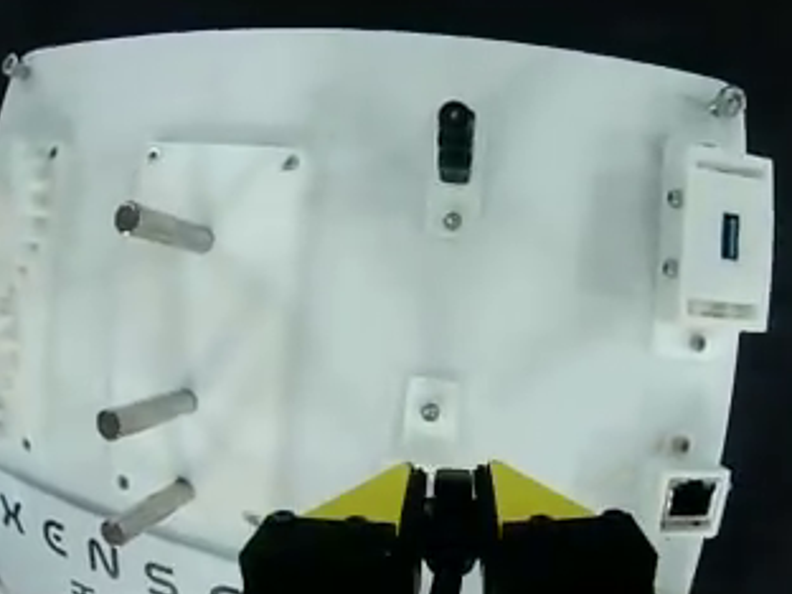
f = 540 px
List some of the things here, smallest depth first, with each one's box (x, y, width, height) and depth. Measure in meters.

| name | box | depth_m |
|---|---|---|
| metal peg | [96, 388, 102, 54] | 0.105 |
| metal peg | [114, 201, 99, 53] | 0.109 |
| metal peg | [102, 480, 93, 66] | 0.120 |
| white socket block | [655, 142, 119, 213] | 0.134 |

